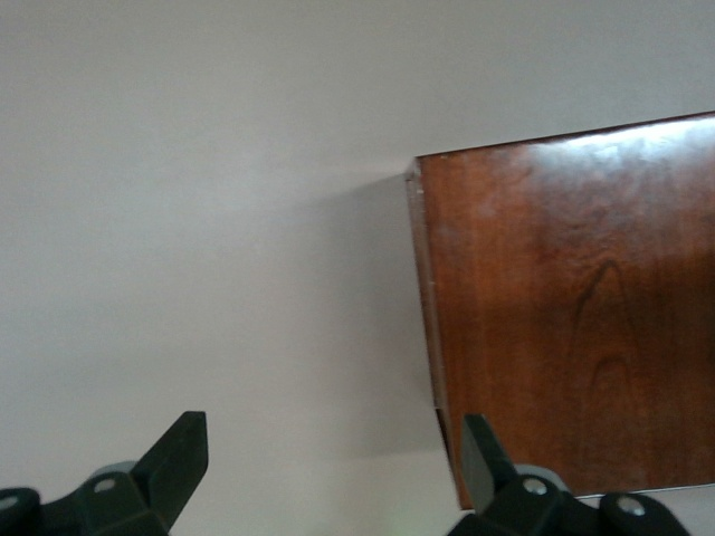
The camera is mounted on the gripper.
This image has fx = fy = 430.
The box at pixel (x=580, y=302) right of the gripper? Yep.
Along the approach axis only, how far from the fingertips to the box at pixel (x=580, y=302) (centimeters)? 22.4 cm.
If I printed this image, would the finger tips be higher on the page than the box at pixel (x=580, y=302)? Nope.
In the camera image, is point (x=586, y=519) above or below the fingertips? Below.
